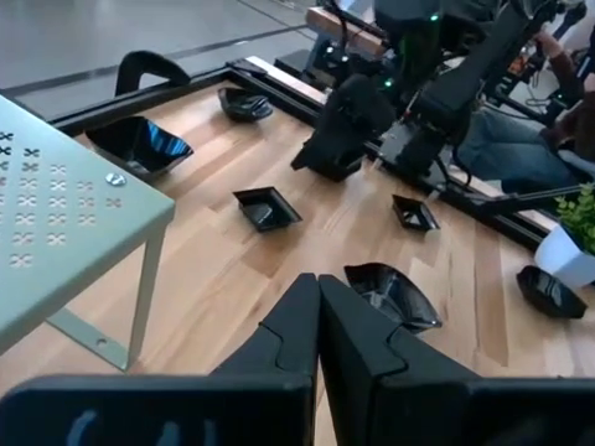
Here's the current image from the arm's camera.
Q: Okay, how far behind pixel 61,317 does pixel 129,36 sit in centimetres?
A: Depth-wise, pixel 129,36 exceeds pixel 61,317 by 272.0 centimetres.
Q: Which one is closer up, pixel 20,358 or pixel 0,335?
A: Measured from the camera, the closer of pixel 20,358 and pixel 0,335 is pixel 0,335.
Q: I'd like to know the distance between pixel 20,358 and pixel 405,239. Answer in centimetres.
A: Measured point to point, pixel 20,358 and pixel 405,239 are 44.7 centimetres apart.
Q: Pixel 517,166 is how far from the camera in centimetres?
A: The picture puts pixel 517,166 at a depth of 166.1 centimetres.
